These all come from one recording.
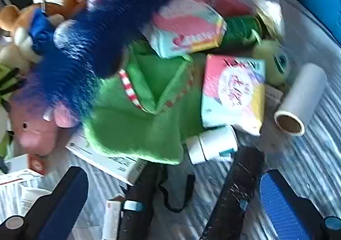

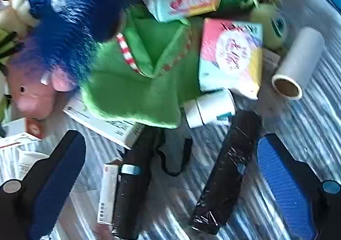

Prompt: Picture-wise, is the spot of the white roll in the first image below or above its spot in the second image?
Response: Below

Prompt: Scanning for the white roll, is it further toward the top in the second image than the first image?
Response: Yes

